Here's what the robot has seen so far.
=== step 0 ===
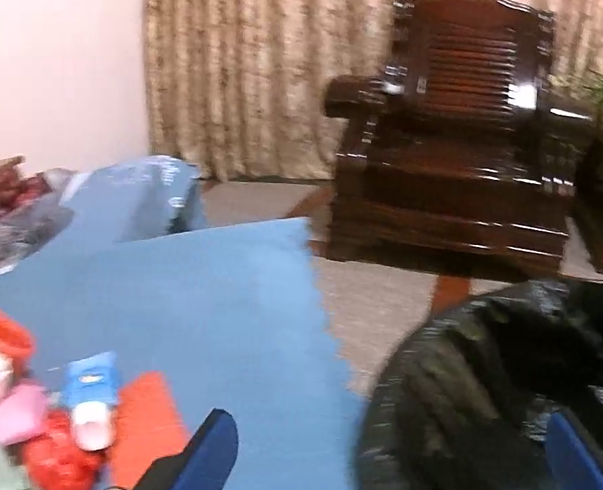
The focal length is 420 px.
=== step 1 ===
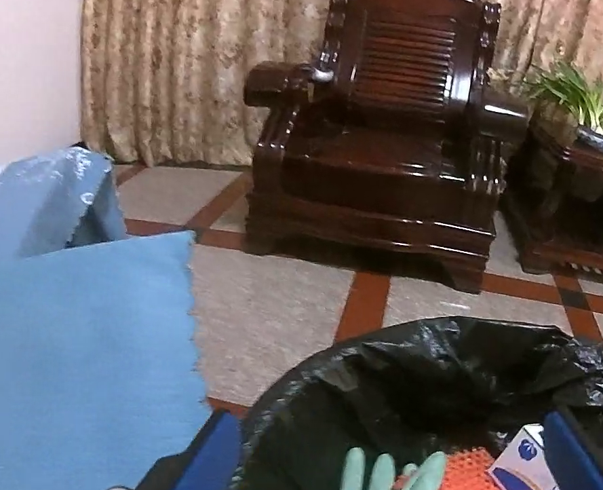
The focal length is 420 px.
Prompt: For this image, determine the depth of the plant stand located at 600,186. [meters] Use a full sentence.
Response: In camera coordinates, the plant stand located at 600,186 has a depth of 1.64 m.

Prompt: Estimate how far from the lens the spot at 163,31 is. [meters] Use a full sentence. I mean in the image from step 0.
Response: The estimated depth of the spot at 163,31 from the camera is 2.25 m.

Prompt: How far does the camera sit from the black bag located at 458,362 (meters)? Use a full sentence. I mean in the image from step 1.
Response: Measured from the camera, the black bag located at 458,362 is 0.31 m away.

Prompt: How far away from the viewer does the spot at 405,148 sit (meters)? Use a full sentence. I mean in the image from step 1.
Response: Along the camera's viewing axis, the spot at 405,148 is 1.41 m out.

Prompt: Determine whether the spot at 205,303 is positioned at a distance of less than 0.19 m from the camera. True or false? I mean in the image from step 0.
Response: False.

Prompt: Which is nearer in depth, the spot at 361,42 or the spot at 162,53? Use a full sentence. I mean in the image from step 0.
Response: Between the spot at 361,42 and the spot at 162,53, the one closer to the camera is the spot at 361,42.

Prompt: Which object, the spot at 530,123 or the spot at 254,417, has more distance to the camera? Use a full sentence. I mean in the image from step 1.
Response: Of the spot at 530,123 and the spot at 254,417, the one with the larger depth is the spot at 530,123.

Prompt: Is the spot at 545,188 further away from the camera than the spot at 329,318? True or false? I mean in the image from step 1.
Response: True.

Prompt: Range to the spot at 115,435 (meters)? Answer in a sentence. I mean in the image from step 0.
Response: The camera's distance to the spot at 115,435 comes out to 0.26 m.

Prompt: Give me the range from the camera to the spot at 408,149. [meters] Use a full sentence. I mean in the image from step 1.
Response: From the lens, the spot at 408,149 is about 1.41 m away.

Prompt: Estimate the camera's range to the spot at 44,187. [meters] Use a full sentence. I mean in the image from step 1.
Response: The z-distance from the camera to the spot at 44,187 is 0.74 m.

